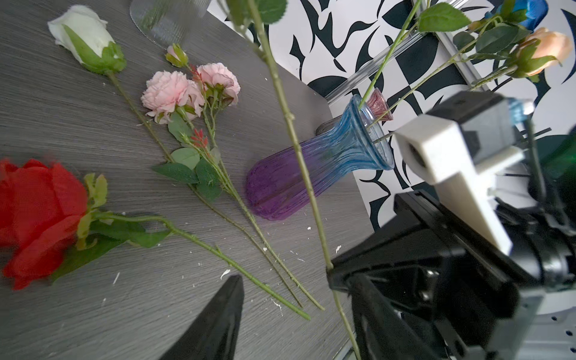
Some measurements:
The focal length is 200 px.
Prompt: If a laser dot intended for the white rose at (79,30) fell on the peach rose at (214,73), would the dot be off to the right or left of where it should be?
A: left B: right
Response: B

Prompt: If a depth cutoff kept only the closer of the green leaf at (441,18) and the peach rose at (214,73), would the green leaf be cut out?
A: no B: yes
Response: A

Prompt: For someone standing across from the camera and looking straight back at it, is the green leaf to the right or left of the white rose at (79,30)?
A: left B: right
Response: A

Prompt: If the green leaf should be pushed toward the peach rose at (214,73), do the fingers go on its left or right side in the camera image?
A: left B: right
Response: B

